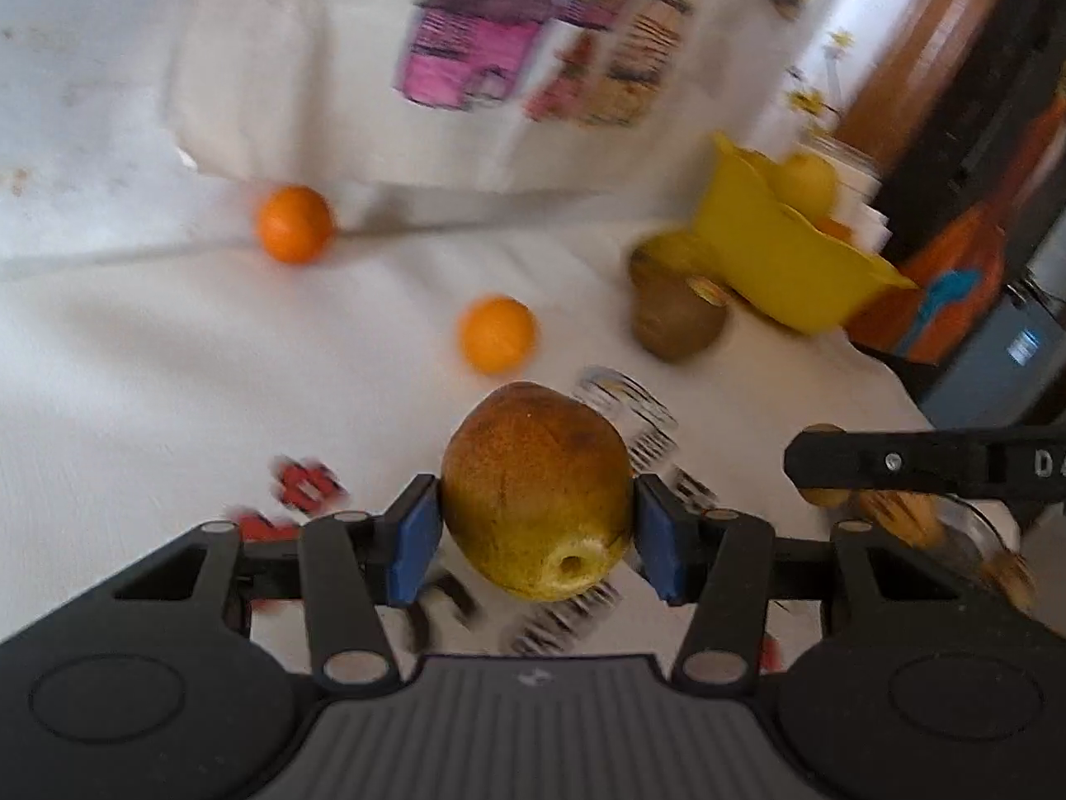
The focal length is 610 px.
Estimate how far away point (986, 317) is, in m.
1.193
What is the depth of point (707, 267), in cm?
38.4
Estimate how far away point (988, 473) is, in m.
0.122
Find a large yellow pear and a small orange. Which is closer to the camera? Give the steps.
Large yellow pear: at (536, 467), depth ≈ 13.2 cm
Small orange: at (293, 224), depth ≈ 22.7 cm
Depths: 13.2 < 22.7
Closer: large yellow pear
